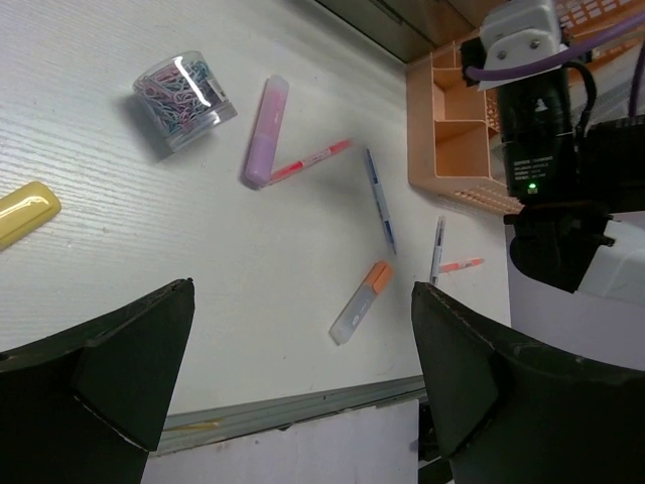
Query: Depth reading at the point at (449, 437) in centimetres? Roughly is fine. Answer in JSON.
Result: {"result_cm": 11}
Query: Give the depth of the point at (621, 231) relative to the camera. [centimetres] Roughly is fine. Answer in JSON.
Result: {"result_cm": 32}
Query: Please give distance of the point at (621, 231) from the point at (567, 216). [centimetres] Roughly is fine. Answer in JSON.
Result: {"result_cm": 5}
Query: I want to know how far the point at (444, 312) is from the point at (190, 465). [centimetres] Roughly is fine. Answer in JSON.
Result: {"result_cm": 27}
Query: Tell me: the point at (567, 216) or the point at (407, 244), which is nearer the camera? Answer in JSON.
Result: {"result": "point at (567, 216)"}
